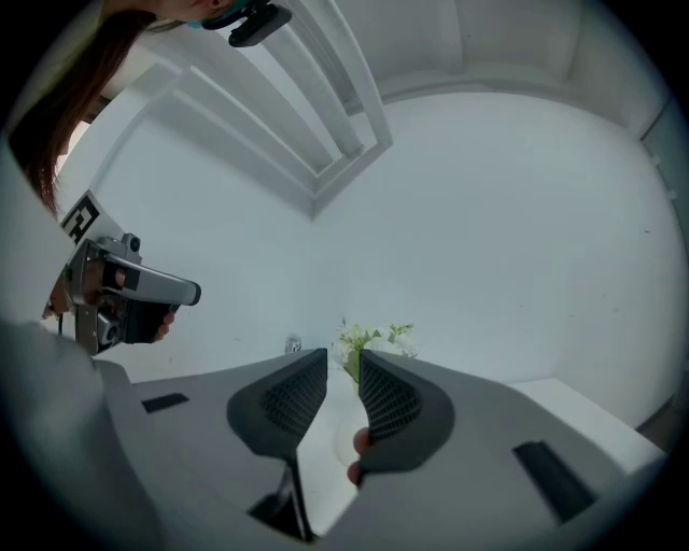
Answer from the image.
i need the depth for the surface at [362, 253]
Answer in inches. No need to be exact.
30in
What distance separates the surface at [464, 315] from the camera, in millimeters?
522mm
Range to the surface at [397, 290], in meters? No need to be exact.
0.66m
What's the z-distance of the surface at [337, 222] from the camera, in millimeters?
848mm
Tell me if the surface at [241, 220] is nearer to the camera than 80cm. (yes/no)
yes
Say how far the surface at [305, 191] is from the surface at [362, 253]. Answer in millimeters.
525mm
